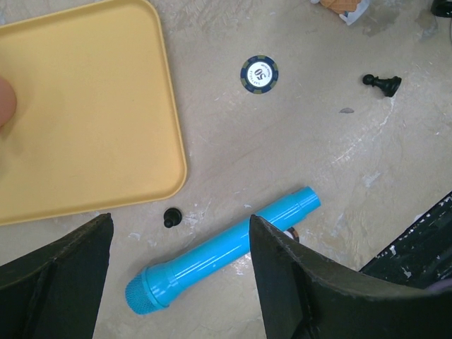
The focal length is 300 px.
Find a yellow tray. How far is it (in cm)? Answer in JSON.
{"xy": [87, 155], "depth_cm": 35.1}
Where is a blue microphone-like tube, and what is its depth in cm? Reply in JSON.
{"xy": [164, 279], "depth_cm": 32.2}
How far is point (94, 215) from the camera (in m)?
0.36
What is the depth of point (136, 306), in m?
0.33
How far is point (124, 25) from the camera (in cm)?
32.8
